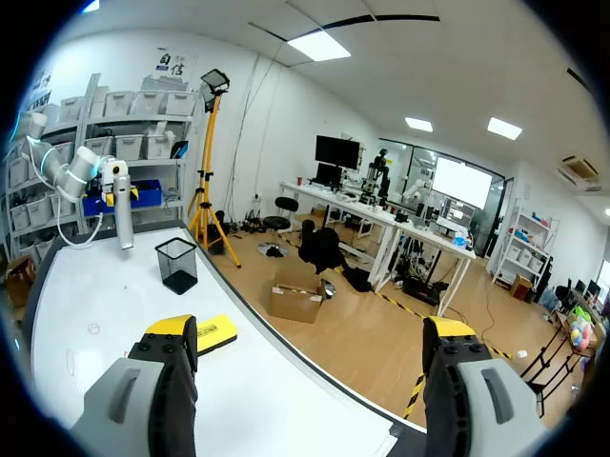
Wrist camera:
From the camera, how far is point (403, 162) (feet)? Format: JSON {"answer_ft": 16.6}
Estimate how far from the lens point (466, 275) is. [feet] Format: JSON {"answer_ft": 8.8}
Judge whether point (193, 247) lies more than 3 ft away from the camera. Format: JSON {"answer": false}
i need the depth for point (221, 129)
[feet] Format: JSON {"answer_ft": 7.1}
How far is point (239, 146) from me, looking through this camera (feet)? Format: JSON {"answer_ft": 8.0}
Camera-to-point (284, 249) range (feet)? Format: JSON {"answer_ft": 8.0}
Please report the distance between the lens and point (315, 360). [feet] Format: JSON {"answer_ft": 3.5}
